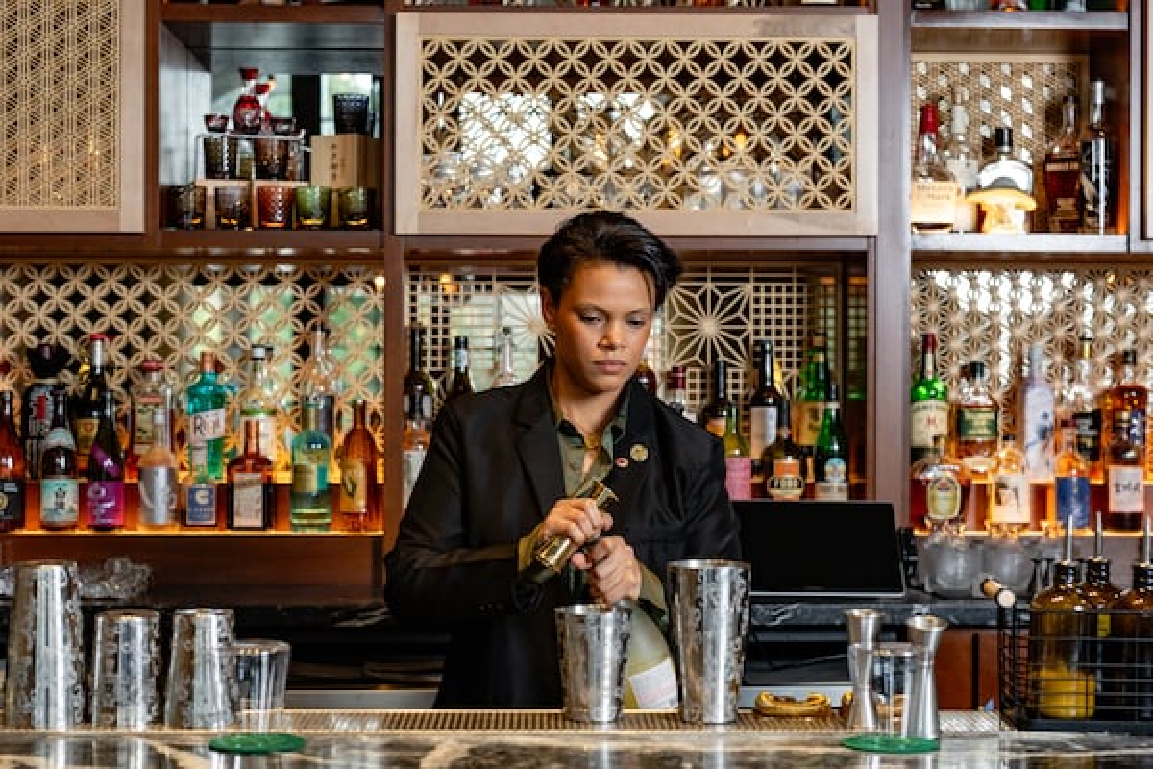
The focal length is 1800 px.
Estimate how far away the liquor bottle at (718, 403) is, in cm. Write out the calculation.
Endpoints: (726, 362), (709, 432)
Actual span ≈ 15.5 cm
Span in pixels = √((726 − 709)² + (432 − 362)²) = 72 px
Distance = focal length × actual span / span in pixels = 1800 × 15.5 / 72 = 387.5 cm
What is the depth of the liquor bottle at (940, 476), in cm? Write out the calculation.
Endpoints: (940, 434), (940, 529)
Actual span ≈ 20.0 cm
Span in pixels = 529 − 434 = 95 px
Distance = focal length × actual span / span in pixels = 1800 × 20.0 / 95 = 378.9 cm
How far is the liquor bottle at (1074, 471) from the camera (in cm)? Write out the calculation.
Endpoints: (1073, 426), (1072, 526)
Actual span ≈ 21.6 cm
Span in pixels = √((1073 − 1072)² + (526 − 426)²) = 100 px
Distance = focal length × actual span / span in pixels = 1800 × 21.6 / 100 = 388.8 cm
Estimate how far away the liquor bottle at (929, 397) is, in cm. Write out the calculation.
Endpoints: (926, 331), (926, 458)
Actual span ≈ 27.2 cm
Span in pixels = 458 − 331 = 127 px
Distance = focal length × actual span / span in pixels = 1800 × 27.2 / 127 = 385.5 cm
